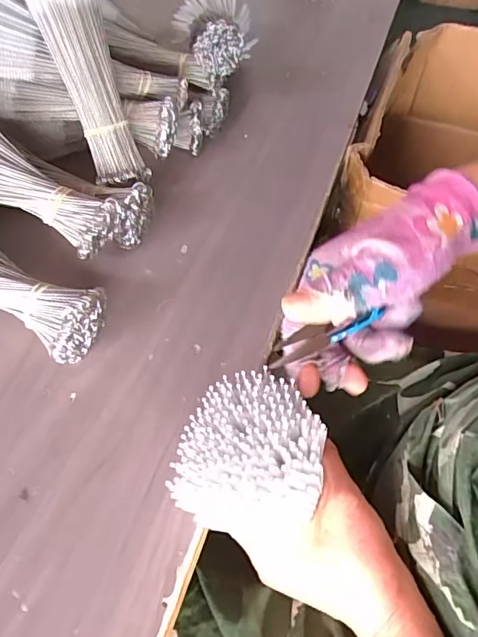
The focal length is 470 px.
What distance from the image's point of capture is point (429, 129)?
75.8 centimetres

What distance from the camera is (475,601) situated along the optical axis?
0.858ft

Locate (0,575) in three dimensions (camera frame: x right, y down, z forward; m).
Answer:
(-0.129, 0.138, 0.263)

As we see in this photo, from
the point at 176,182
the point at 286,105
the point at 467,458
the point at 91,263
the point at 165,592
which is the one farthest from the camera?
the point at 286,105

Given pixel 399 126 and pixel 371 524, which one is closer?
pixel 371 524

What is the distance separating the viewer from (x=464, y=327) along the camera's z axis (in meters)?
0.534

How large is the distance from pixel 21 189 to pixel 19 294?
8.4 cm

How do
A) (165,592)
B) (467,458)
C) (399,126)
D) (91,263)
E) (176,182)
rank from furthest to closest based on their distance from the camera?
(399,126) → (176,182) → (91,263) → (467,458) → (165,592)

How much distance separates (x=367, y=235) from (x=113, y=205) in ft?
0.636

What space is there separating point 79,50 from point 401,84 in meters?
0.487

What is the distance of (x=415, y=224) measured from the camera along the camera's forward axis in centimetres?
25.4

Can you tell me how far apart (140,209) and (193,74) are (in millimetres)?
195

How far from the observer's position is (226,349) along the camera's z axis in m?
0.354

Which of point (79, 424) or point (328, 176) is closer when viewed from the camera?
point (79, 424)

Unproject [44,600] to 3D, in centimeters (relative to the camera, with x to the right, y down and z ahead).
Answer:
(-10.3, 14.7, 25.7)

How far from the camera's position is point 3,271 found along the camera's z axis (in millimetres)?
332

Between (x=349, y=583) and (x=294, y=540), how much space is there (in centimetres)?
3.9

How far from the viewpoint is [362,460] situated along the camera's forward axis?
381mm

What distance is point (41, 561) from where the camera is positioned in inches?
10.54

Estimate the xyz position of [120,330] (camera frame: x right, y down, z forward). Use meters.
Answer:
(-0.089, 0.008, 0.355)

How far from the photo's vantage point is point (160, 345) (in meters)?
0.353

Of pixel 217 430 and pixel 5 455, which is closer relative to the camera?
pixel 217 430

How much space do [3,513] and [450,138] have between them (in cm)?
80.6
